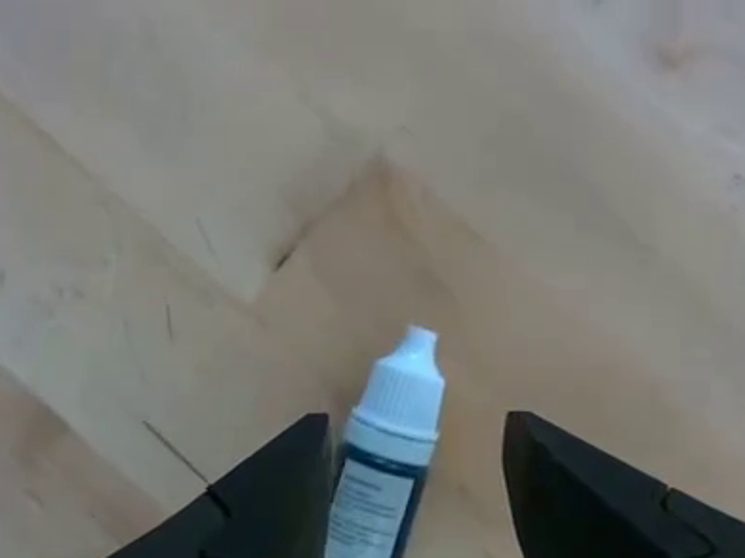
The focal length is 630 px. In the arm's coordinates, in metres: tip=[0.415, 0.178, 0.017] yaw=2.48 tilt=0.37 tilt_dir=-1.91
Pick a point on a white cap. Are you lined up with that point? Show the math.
White cap: at (402, 393)
Spot straight below the gripper: (434, 438)
Gap right in the image ≈ -0.007 m
Gap up in the image ≈ 0.009 m
Image right, in the arm's axes = (cos(yaw), sin(yaw)) = (cos(2.48), sin(2.48)) = (-0.789, 0.614)
Image up, in the arm's axes = (-sin(yaw), cos(yaw)) = (-0.614, -0.789)
Move = gap right × image right + gap up × image up = -0.007 × (-0.789, 0.614) + 0.009 × (-0.614, -0.789) = (0.000, -0.011) m
New position = tip + move = (0.415, 0.178) + (0.000, -0.011) = (0.415, 0.167) m
Length of the move = √(0.000² + (-0.011)²) = 0.011 m
Lined up (within 0.02 m)? 0.011 < 0.02, so yes
